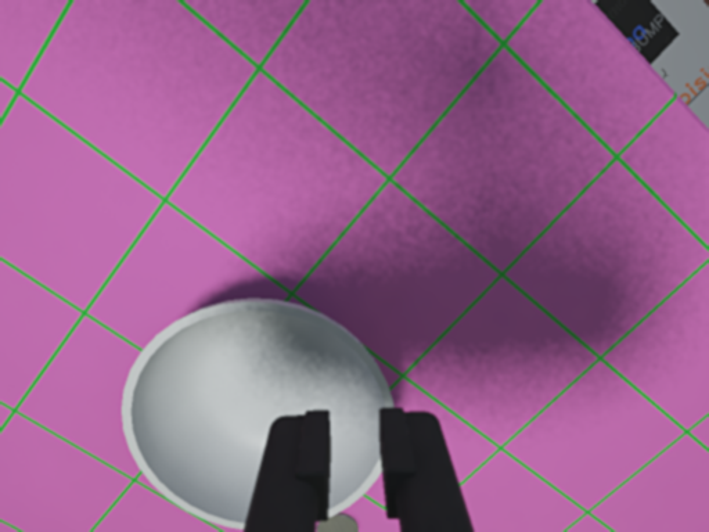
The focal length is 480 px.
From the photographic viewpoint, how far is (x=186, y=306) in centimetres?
18.2

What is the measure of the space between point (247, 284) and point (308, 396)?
0.168ft

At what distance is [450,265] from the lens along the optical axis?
0.178 meters

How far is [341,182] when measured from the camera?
0.168m

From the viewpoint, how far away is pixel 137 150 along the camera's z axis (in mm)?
163

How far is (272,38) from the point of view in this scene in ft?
0.501

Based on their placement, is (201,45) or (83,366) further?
(83,366)

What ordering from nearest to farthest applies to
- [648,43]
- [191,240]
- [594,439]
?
[191,240]
[594,439]
[648,43]

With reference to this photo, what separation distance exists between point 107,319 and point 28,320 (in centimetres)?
3.0

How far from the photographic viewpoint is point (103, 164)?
164 millimetres

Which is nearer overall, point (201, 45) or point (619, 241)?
point (201, 45)

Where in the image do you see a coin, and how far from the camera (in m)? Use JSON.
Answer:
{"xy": [338, 524], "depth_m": 0.214}

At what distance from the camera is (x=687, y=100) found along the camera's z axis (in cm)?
78.5

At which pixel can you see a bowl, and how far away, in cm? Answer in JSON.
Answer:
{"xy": [233, 399], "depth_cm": 19.1}

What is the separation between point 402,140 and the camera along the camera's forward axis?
0.537 feet

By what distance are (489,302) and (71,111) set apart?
161 millimetres

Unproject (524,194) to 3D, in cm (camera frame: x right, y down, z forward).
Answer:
(6.0, -2.5, 17.0)

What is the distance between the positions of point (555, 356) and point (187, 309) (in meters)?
0.145

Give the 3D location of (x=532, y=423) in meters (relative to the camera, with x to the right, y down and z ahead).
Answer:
(0.075, 0.066, 0.201)
